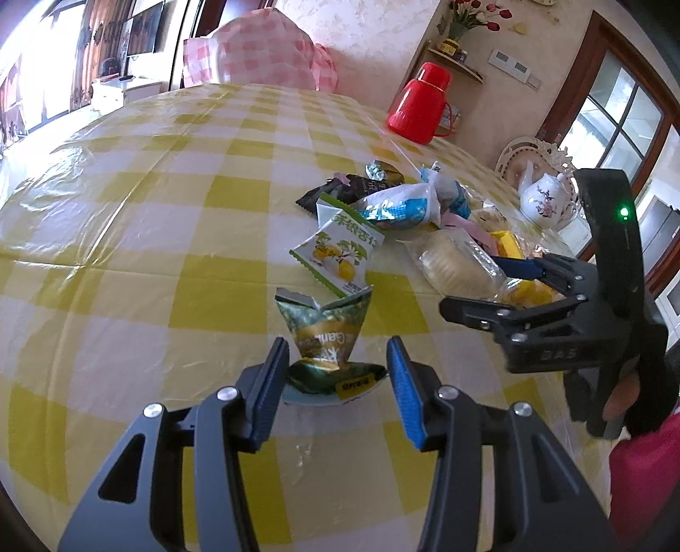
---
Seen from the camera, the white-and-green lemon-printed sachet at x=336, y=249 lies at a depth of 16.7 centimeters.
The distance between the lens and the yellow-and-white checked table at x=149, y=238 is 14.8 centimeters.
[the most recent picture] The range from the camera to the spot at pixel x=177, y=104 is 35.1 centimeters.
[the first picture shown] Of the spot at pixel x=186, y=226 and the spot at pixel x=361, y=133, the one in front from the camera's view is the spot at pixel x=186, y=226.
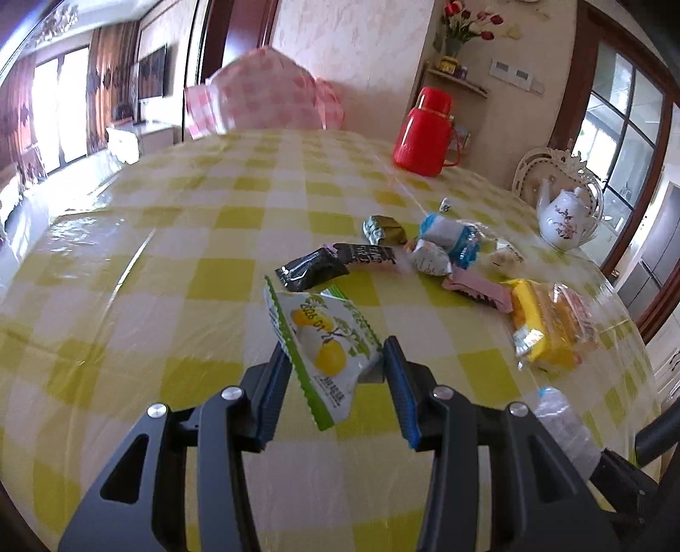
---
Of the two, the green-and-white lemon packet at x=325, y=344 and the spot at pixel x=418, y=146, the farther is the spot at pixel x=418, y=146.
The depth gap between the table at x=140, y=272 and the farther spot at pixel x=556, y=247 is 28.0 centimeters.
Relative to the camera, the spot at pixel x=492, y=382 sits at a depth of 18.4 centimeters.
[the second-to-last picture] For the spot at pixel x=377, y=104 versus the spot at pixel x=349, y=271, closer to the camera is the spot at pixel x=349, y=271.
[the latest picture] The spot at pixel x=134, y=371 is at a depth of 13.0 centimeters.
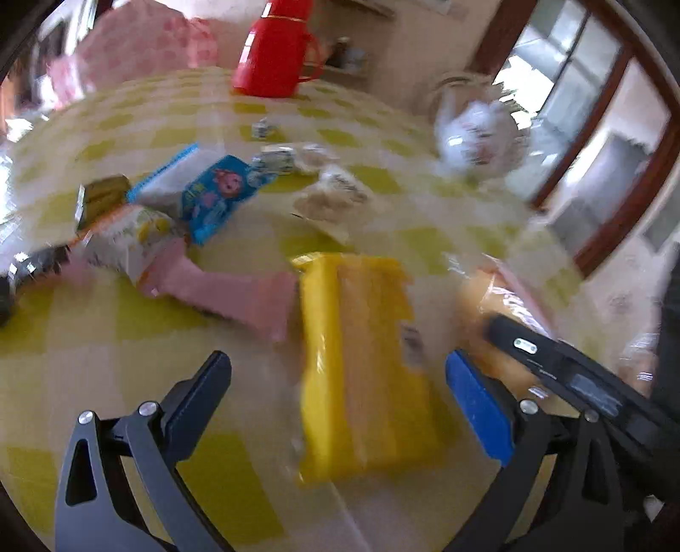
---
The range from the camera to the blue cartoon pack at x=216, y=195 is 13.7 centimeters.
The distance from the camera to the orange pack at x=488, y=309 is 14.8 centimeters.
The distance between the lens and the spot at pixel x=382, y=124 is 45.7 centimeters.
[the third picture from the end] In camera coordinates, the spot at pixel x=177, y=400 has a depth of 9.6 centimeters.
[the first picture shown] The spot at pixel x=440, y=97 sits 52.3 centimeters from the camera.
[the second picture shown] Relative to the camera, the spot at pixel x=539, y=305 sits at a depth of 21.5 centimeters.
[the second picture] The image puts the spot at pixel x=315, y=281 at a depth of 22.4 centimeters.
